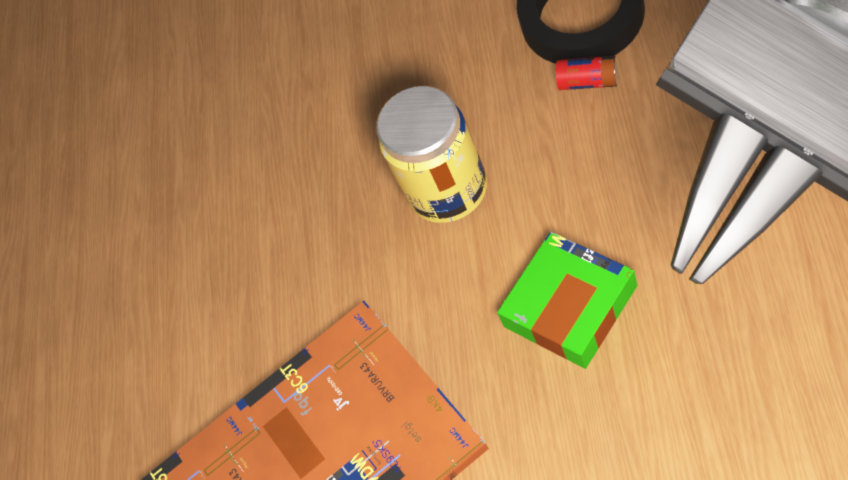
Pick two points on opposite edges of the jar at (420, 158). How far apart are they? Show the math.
Actual span ~ 6.7 cm
Edge pixels: (391, 170), (471, 138)
Apparent span = sqrt((471 - 391)**2 + (170 - 138)**2) = 86 px
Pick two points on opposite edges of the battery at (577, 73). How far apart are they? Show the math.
Actual span ~ 5.2 cm
Edge pixels: (556, 75), (617, 71)
Apparent span = sqrt((617 - 556)**2 + (75 - 71)**2) = 61 px
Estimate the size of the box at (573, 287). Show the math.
Actual span ~ 8.3 cm
Edge pixels: (539, 344), (595, 253)
Apparent span = sqrt((595 - 539)**2 + (344 - 253)**2) = 107 px
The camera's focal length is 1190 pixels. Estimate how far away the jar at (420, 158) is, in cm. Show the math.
Depth = focal length * actual span / apparent span = 1190 * 6.7 / 86 = 92.7 cm
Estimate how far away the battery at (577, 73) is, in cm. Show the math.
Depth = focal length * actual span / apparent span = 1190 * 5.2 / 61 = 101.4 cm
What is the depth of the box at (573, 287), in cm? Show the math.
Depth = focal length * actual span / apparent span = 1190 * 8.3 / 107 = 92.3 cm
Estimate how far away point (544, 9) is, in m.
1.080
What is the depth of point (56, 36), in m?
1.222
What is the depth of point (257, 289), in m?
1.014
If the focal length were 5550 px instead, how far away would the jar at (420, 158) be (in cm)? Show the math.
Depth = focal length * actual span / apparent span = 5550 * 6.7 / 86 = 432.4 cm
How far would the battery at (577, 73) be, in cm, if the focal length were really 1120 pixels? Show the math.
Depth = focal length * actual span / apparent span = 1120 * 5.2 / 61 = 95.5 cm
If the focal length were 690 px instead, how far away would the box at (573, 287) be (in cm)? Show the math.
Depth = focal length * actual span / apparent span = 690 * 8.3 / 107 = 53.5 cm
